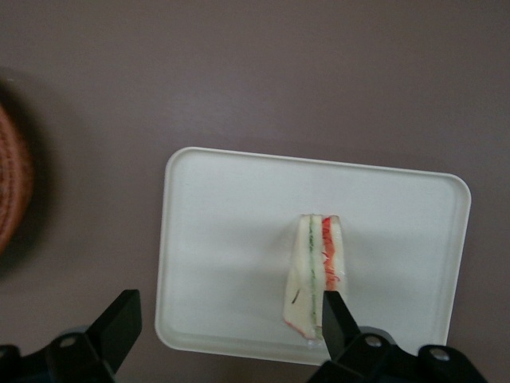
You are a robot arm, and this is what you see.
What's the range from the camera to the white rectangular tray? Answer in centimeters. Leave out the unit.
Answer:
39.6
